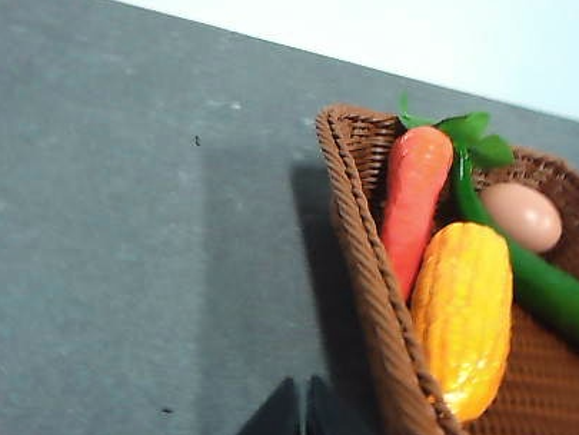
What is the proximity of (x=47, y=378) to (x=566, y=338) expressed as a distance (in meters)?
0.269

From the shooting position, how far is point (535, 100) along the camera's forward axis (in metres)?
0.791

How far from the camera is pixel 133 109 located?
0.484 meters

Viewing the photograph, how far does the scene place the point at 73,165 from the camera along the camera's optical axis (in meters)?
0.396

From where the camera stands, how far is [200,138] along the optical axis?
18.75 inches

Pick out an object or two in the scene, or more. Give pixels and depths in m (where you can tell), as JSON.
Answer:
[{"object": "brown wicker basket", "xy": [378, 368]}, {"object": "tan egg", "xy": [523, 218], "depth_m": 0.415}, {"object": "red-orange carrot", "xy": [416, 195], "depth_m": 0.374}, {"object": "corn", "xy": [465, 315], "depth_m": 0.279}, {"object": "green pepper", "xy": [558, 295], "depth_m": 0.357}]

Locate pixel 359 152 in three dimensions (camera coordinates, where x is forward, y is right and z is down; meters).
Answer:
(0.435, 0.047, -0.044)

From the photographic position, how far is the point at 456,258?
1.034ft

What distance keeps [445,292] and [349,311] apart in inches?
2.83

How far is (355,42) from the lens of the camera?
0.730 m

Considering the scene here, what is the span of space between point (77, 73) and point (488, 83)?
481 millimetres

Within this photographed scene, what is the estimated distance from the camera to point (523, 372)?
331 millimetres

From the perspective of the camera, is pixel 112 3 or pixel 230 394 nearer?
pixel 230 394

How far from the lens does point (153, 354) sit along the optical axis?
28.6 centimetres

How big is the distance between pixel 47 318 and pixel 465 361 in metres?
0.180

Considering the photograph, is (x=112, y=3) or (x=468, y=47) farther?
(x=468, y=47)

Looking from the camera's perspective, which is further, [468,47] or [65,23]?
[468,47]

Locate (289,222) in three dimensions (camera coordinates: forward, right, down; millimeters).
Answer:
(412, 0, 3)
